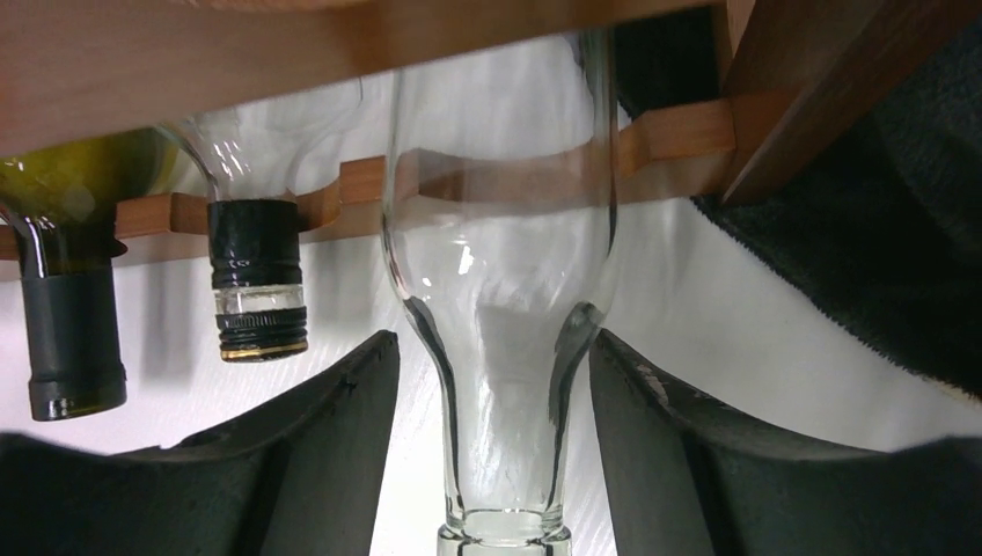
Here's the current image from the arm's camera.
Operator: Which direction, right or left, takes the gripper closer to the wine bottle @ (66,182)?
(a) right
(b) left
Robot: b
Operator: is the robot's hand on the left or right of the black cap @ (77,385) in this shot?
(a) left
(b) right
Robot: b
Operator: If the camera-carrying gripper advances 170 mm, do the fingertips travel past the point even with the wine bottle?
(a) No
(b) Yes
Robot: b
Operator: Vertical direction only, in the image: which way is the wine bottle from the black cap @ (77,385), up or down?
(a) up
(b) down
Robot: a
